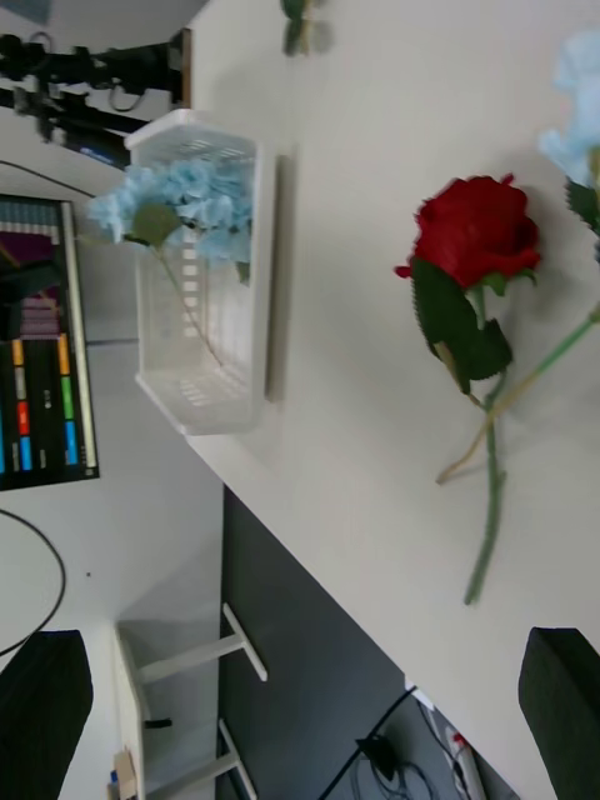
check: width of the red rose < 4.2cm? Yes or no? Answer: no
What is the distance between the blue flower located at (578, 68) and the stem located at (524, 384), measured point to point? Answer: roughly 16.9cm
